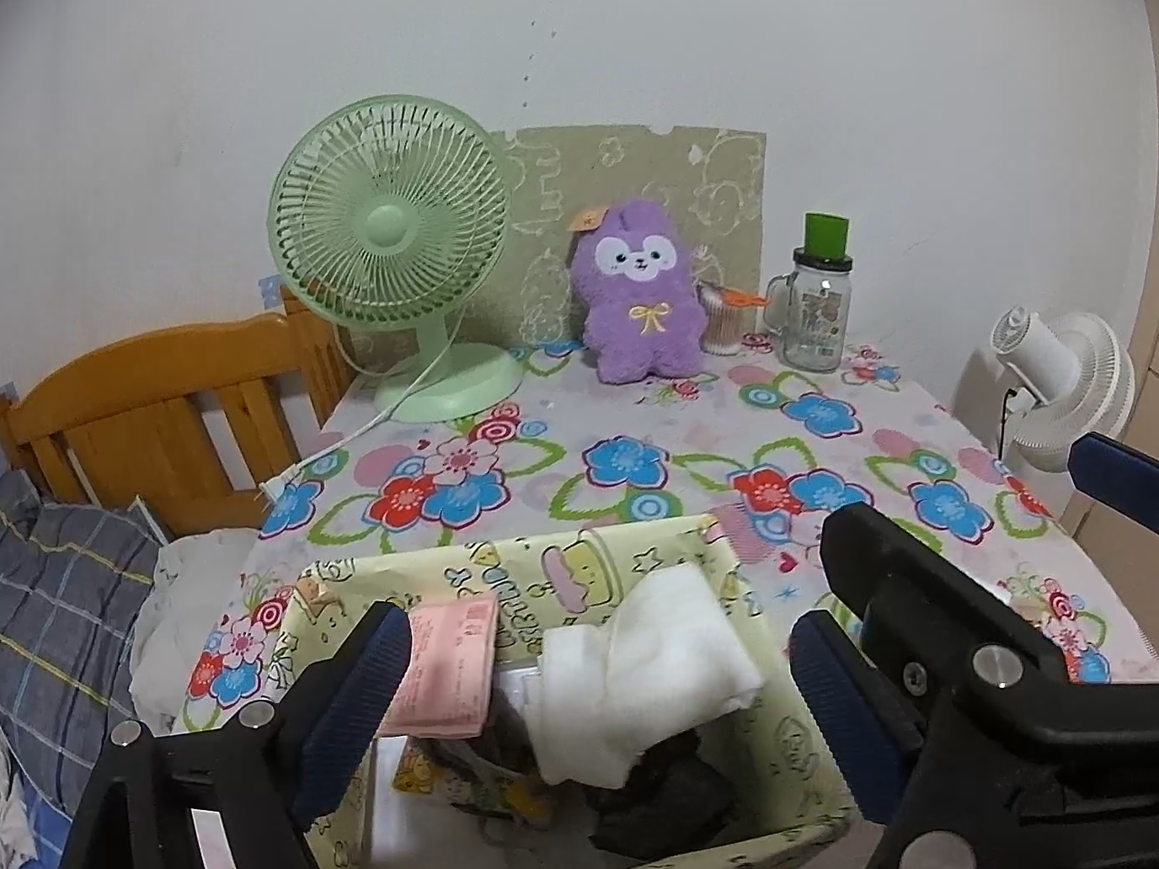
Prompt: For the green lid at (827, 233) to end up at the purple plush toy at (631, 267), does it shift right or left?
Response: left

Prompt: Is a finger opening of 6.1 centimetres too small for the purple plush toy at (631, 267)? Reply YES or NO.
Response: YES

